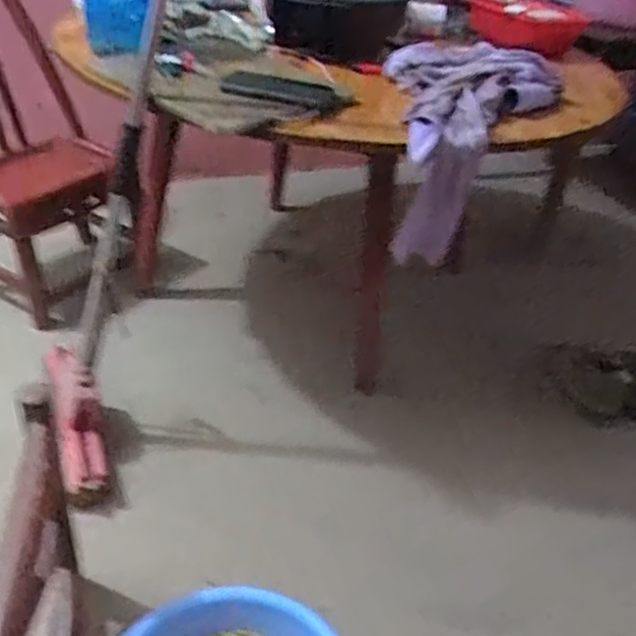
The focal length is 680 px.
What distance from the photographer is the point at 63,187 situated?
5.236 ft

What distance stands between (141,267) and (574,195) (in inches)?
43.07

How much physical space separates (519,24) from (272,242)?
1.007 m

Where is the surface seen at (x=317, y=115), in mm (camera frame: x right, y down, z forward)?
(-1, -305, 1022)

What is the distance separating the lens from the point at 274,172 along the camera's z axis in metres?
1.924

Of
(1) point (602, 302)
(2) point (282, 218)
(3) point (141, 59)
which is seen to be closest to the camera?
(3) point (141, 59)

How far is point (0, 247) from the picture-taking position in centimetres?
163.1

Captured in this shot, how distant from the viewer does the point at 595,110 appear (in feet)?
3.530

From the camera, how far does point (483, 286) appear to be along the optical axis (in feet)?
5.935

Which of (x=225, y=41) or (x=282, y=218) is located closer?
(x=225, y=41)

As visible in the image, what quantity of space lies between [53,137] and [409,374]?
1037 mm

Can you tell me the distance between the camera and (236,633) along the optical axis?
963 mm

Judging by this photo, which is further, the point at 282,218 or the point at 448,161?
the point at 282,218

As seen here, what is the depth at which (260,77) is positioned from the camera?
3.523 feet

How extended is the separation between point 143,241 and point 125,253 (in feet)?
0.175

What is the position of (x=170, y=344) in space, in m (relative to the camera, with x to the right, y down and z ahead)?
(-0.360, 0.064, 1.659)

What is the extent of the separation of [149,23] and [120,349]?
938 millimetres

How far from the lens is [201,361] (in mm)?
1648

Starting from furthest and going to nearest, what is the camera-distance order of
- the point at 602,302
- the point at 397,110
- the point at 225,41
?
the point at 602,302, the point at 225,41, the point at 397,110

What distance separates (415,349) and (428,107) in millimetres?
719

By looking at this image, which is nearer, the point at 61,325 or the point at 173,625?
the point at 173,625

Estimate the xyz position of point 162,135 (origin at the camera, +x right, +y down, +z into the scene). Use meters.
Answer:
(-0.334, -0.393, 1.460)

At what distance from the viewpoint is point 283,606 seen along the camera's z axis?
0.919 metres
